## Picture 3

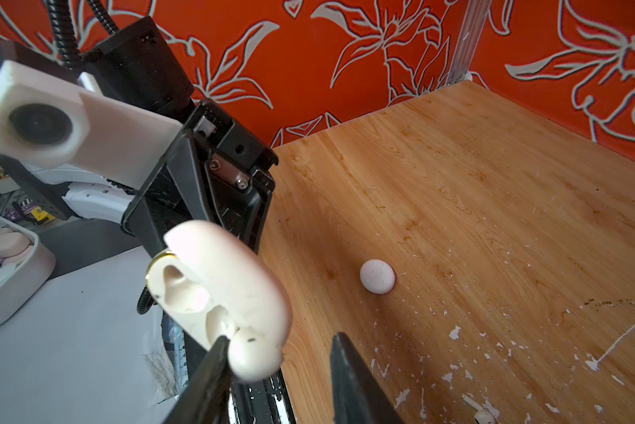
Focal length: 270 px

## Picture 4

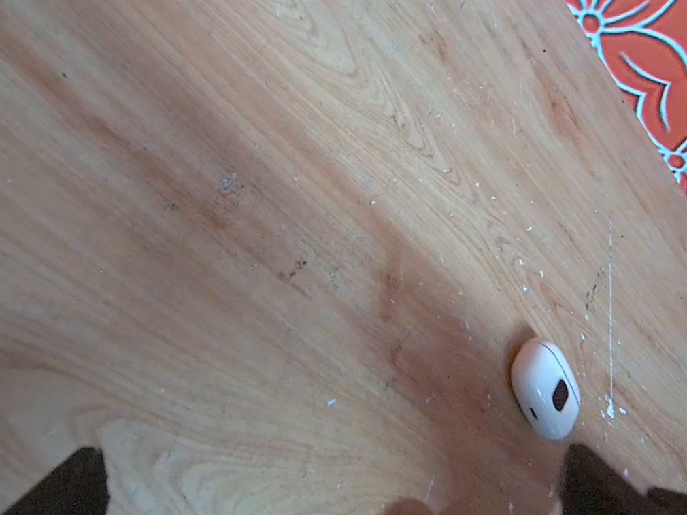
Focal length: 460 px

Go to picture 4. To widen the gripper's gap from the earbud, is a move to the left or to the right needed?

left

